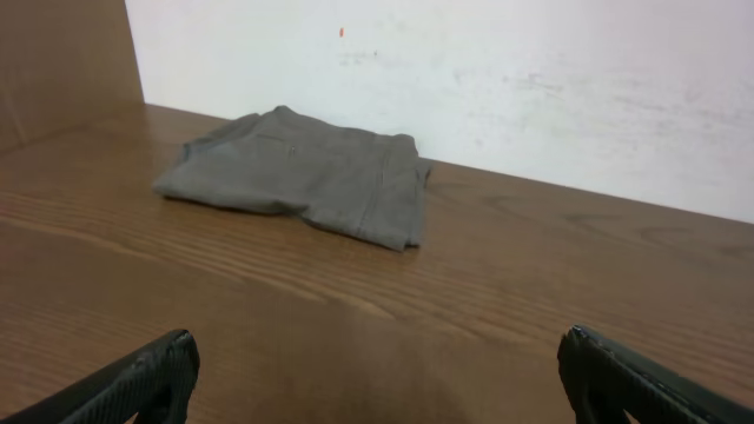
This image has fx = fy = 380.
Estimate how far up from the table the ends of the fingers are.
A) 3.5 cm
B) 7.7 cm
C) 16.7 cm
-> C) 16.7 cm
